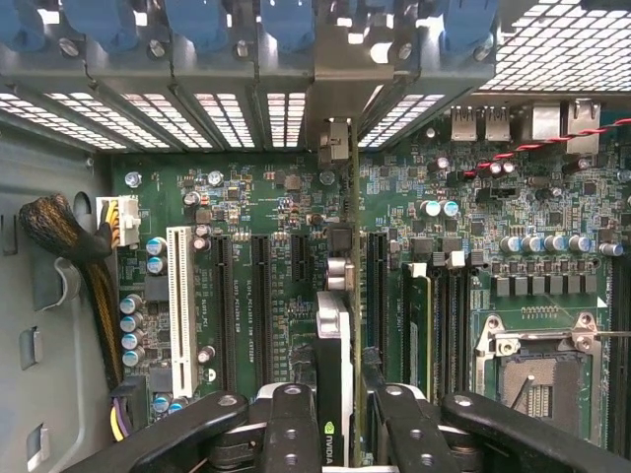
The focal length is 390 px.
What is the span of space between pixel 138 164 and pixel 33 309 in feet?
0.28

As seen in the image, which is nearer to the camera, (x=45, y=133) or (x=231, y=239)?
(x=45, y=133)

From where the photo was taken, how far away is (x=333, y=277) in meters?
0.15

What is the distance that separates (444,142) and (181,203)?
0.14 metres

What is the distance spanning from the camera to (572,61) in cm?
14.1

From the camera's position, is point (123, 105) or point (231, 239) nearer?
point (123, 105)

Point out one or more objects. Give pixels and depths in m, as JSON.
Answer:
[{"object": "gpu", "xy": [340, 297], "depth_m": 0.164}]

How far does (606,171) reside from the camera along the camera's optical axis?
8.58 inches

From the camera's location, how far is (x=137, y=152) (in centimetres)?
19.4

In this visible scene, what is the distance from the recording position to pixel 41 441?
14.8cm

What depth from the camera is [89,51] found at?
90 millimetres

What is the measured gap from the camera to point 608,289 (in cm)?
22.1

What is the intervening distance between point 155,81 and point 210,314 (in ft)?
0.44

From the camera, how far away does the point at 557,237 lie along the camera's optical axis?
8.37 inches

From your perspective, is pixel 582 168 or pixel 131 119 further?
pixel 582 168

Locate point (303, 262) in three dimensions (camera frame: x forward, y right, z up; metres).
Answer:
(0.205, -0.006, -0.011)

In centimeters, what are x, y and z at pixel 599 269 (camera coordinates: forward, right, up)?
(22.0, 16.4, -1.6)

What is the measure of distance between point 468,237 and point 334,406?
124 mm
